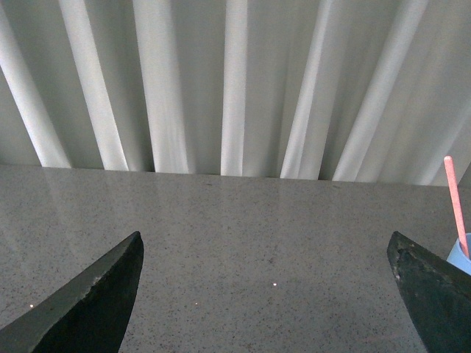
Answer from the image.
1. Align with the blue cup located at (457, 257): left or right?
right
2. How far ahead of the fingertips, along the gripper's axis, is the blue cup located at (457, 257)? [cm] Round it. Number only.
17
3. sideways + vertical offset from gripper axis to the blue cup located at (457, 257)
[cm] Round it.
right by 25, down by 18
